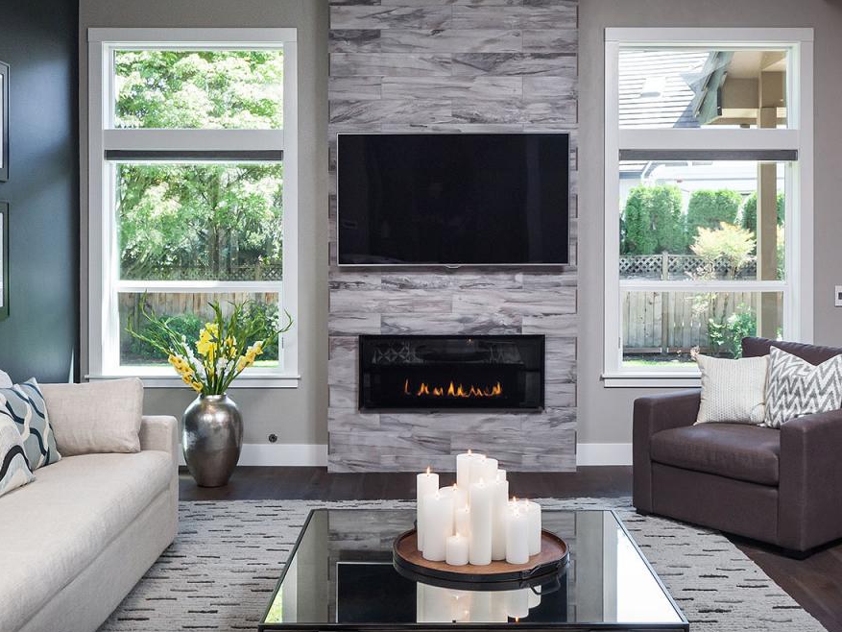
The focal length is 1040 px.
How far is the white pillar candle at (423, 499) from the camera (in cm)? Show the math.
Opposite edges: (424, 471), (424, 552)
Real size ~ 23.6 cm
Apparent size = 552 - 471 = 81 px
Distance = focal length * real size / apparent size = 1040 * 23.6 / 81 = 303.0 cm
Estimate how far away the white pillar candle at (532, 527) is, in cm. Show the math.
Opposite edges: (528, 500), (537, 554)
Real size ~ 15.9 cm
Apparent size = sqrt((537 - 528)**2 + (554 - 500)**2) = 55 px
Distance = focal length * real size / apparent size = 1040 * 15.9 / 55 = 300.7 cm
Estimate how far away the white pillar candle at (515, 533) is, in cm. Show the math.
Opposite edges: (516, 501), (518, 565)
Real size ~ 17.9 cm
Apparent size = sqrt((518 - 516)**2 + (565 - 501)**2) = 64 px
Distance = focal length * real size / apparent size = 1040 * 17.9 / 64 = 290.9 cm
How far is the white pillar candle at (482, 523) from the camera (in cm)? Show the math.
Opposite edges: (481, 481), (481, 566)
Real size ~ 23.9 cm
Apparent size = 566 - 481 = 85 px
Distance = focal length * real size / apparent size = 1040 * 23.9 / 85 = 292.4 cm
